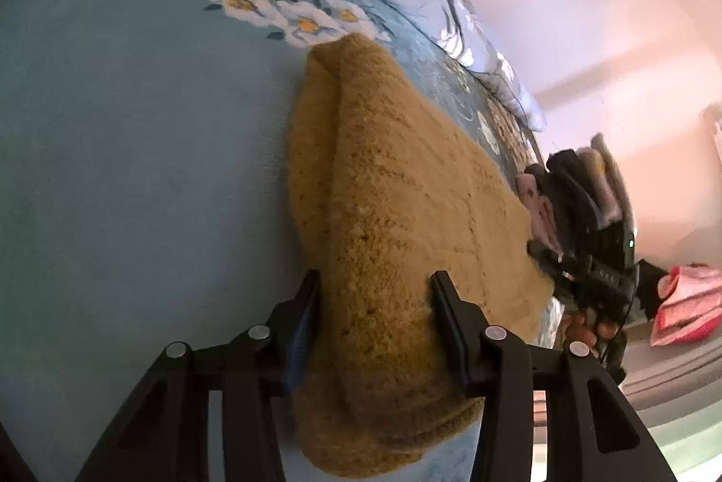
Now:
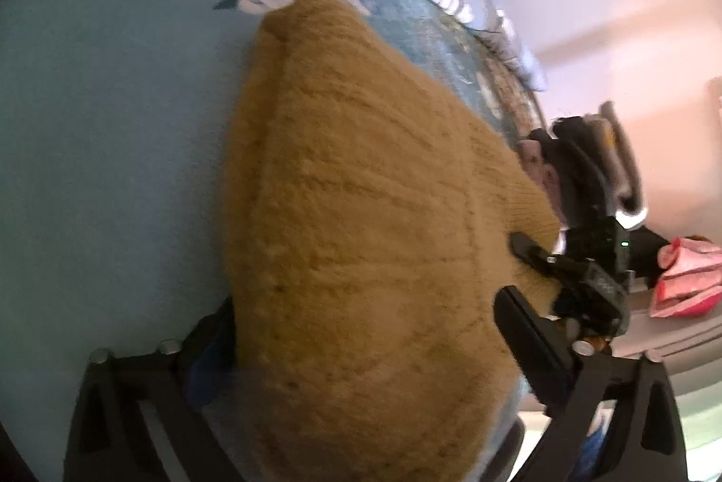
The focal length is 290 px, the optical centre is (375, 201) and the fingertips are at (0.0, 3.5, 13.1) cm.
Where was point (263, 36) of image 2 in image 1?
[312, 65]
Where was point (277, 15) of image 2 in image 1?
[324, 49]
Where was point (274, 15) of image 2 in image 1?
[321, 49]
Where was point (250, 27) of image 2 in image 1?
[297, 57]
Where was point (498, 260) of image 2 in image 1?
[499, 259]
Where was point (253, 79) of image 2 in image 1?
[306, 98]
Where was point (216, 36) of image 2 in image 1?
[270, 61]
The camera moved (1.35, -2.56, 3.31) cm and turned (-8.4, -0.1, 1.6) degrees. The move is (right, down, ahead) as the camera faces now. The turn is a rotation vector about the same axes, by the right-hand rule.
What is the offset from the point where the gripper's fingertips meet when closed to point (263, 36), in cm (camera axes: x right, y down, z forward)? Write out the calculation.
Match in image 1: (312, 65)
Lens distortion: too large to triangulate
Depth by eye ≈ 12.3 cm
Right of the camera ≈ -5.7 cm
Down from the camera ≈ -8.4 cm
Offset = (right, down, depth) − fingertips = (-5.7, -8.4, 12.3) − (0.0, 3.5, 13.1) = (-5.7, -11.9, -0.8) cm
Between the fingers? no
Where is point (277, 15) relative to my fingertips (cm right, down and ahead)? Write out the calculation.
Match in image 1: (324, 49)
Lens distortion: too large to triangulate
Depth by eye ≈ 11.8 cm
Right of the camera ≈ -4.9 cm
Down from the camera ≈ -9.3 cm
Offset = (right, down, depth) − fingertips = (-4.9, -9.3, 11.8) − (0.0, 3.5, 13.1) = (-4.9, -12.8, -1.3) cm
Between the fingers? no
